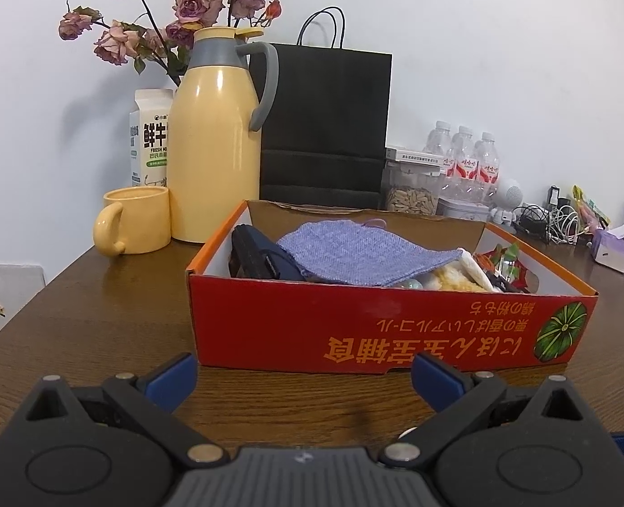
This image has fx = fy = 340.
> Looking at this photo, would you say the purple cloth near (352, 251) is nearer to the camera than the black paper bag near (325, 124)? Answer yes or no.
Yes
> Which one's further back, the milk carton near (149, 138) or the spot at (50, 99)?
That would be the spot at (50, 99).
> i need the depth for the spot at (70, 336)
Close to 0.227 m.
